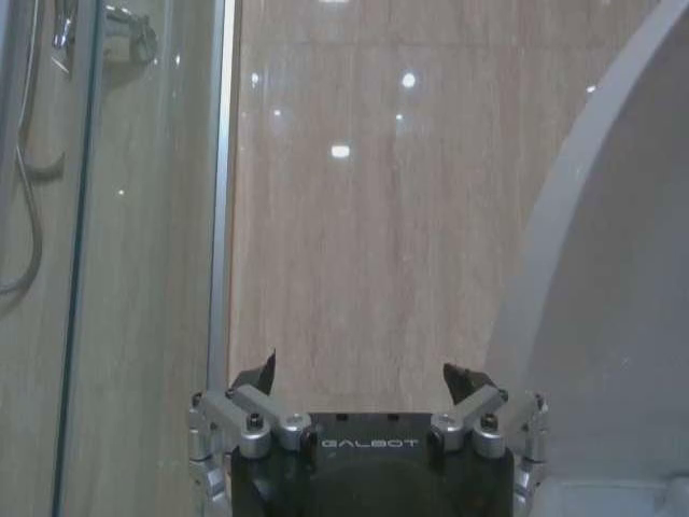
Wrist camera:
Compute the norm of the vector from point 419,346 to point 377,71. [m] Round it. Around 0.46 m, point to point.
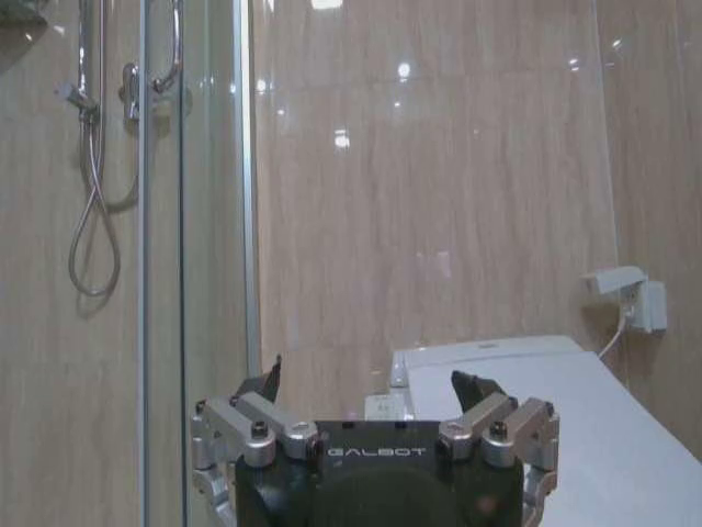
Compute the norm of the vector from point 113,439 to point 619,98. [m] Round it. Around 1.51 m, point to point.
